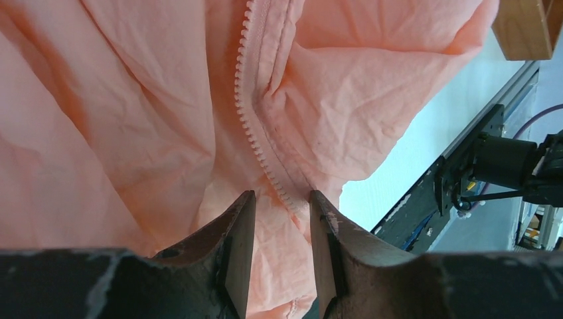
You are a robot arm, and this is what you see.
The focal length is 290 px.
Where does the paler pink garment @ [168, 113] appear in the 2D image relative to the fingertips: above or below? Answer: above
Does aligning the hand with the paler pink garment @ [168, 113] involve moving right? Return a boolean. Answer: false
